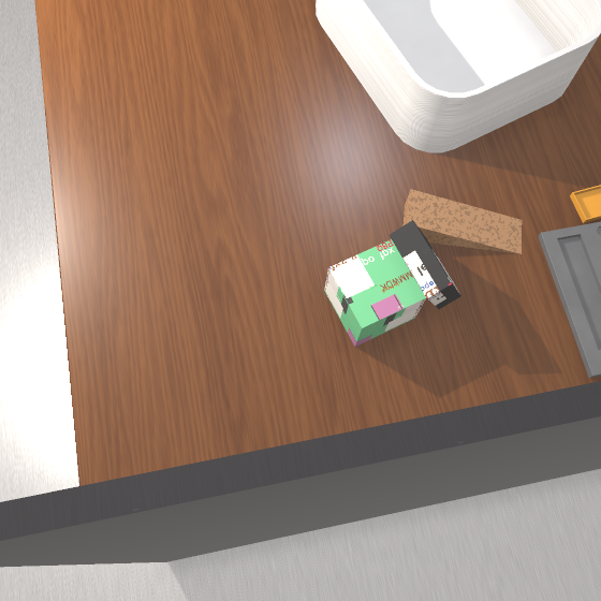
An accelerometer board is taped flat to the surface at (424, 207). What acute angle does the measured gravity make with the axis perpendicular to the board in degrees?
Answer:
15
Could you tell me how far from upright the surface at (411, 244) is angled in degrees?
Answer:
66
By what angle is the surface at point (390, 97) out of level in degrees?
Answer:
90
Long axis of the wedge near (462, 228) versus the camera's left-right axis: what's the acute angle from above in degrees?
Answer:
7
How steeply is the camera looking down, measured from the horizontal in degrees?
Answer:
69
